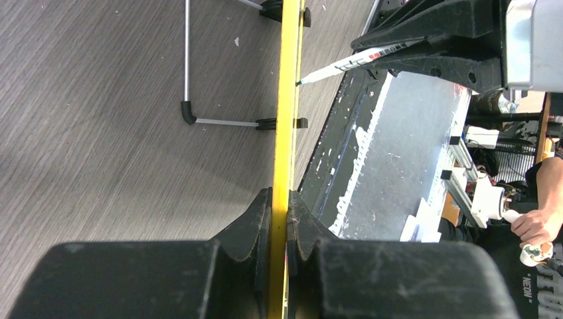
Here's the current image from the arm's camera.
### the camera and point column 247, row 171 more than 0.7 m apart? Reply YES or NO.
NO

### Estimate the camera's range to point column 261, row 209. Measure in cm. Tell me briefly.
Point column 261, row 209 lies at roughly 11.2 cm from the camera.

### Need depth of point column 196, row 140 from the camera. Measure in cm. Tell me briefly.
Point column 196, row 140 has a depth from the camera of 32.3 cm.

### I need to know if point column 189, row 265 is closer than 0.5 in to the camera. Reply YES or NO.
NO

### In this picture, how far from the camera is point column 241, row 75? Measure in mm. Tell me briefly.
Along the camera's viewing axis, point column 241, row 75 is 355 mm out.

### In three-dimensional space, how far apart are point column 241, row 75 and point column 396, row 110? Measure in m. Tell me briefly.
Measured in 3D, the distance from point column 241, row 75 to point column 396, row 110 is 0.403 m.

